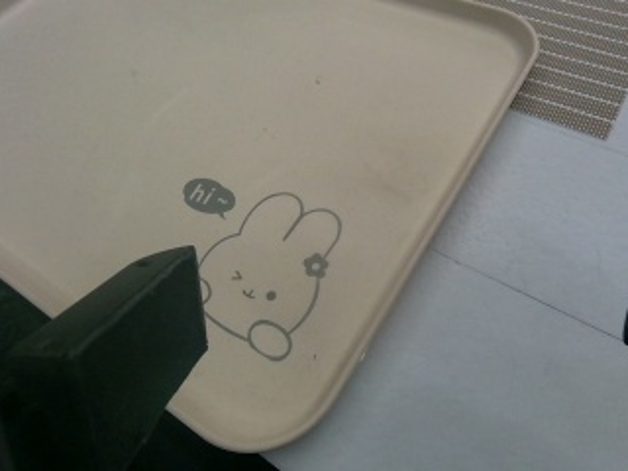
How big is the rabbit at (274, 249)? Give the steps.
Real size ≈ 7.1 cm
Endpoints: (230, 334), (301, 200)
Size in pixels = √((301 - 230)² + (334 - 200)²) = 152 px
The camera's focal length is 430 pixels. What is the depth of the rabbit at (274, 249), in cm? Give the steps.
Depth = focal length · real size / size in pixels = 430 · 7.1 / 152 = 20.1 cm
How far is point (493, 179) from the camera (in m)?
0.212
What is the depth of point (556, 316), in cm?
17.7
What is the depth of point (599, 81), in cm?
23.6
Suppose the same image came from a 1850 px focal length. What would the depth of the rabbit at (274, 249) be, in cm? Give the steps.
Depth = focal length · real size / size in pixels = 1850 · 7.1 / 152 = 86.4 cm
